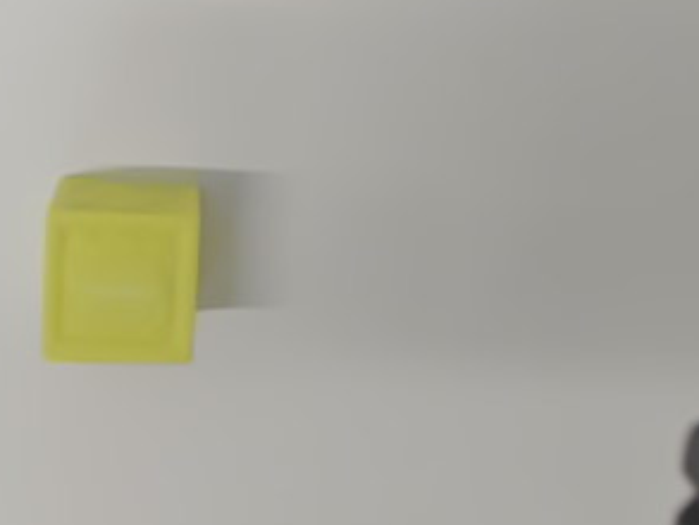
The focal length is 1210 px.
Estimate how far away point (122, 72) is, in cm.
45.7
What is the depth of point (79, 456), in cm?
48.8
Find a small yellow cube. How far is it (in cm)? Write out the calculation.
Position in the image: (120, 254)
Edges: (117, 360), (126, 182)
Span in the image = √((126 - 117)² + (360 - 182)²) = 178 px
True span ≈ 6.4 cm
Depth = focal length × true span / span in the image = 1210 × 6.4 / 178 = 43.5 cm
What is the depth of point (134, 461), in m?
0.488
